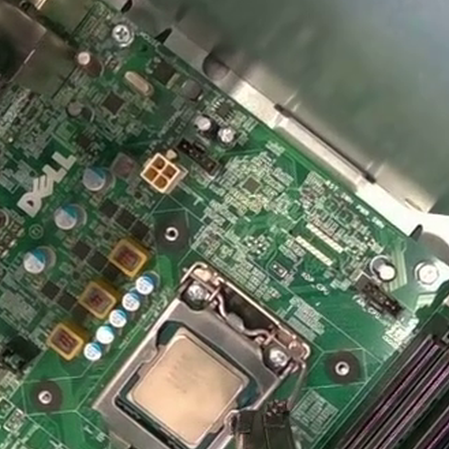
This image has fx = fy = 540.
What's the actual width across the cpu located at (187, 384)?
A. 2 centimeters
B. 3 centimeters
C. 1 centimeter
B

How much distance lies between the green board located at (244, 214) and the cpu located at (187, 384), point to point?
A. 1 centimeter
B. 3 centimeters
C. 6 centimeters
C

